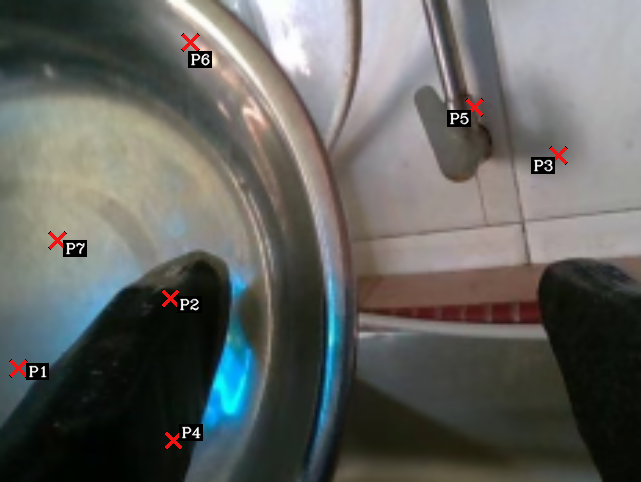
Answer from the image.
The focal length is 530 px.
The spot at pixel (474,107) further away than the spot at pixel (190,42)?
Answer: yes
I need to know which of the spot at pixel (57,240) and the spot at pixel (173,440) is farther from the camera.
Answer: the spot at pixel (57,240)
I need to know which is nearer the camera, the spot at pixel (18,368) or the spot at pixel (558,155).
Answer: the spot at pixel (18,368)
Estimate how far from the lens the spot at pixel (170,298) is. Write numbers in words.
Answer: three inches
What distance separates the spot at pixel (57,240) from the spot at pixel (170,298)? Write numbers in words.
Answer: three inches
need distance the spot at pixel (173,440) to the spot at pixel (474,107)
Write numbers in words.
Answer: fourteen inches
